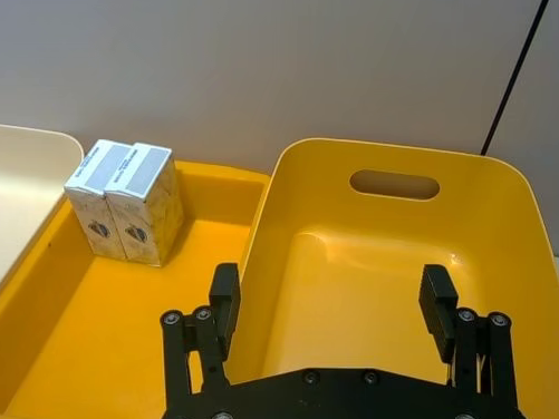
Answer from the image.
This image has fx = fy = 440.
Which is farther away in this picture, the handle cut-out at (394, 185) or the spot at pixel (329, 38)? Tell me briefly.
Answer:
Probably the handle cut-out at (394, 185).
Which is farther away in this picture, the spot at pixel (291, 367) or the spot at pixel (537, 61)? Tell me briefly.
Answer:
Probably the spot at pixel (291, 367).
Which is farther away in this picture, the spot at pixel (346, 290) or the spot at pixel (431, 308)? Tell me briefly.
Answer:
Probably the spot at pixel (346, 290).
Depth estimate for the spot at pixel (367, 163), please. Use millimetres. Tell me briefly.
Answer:
Around 379 mm.
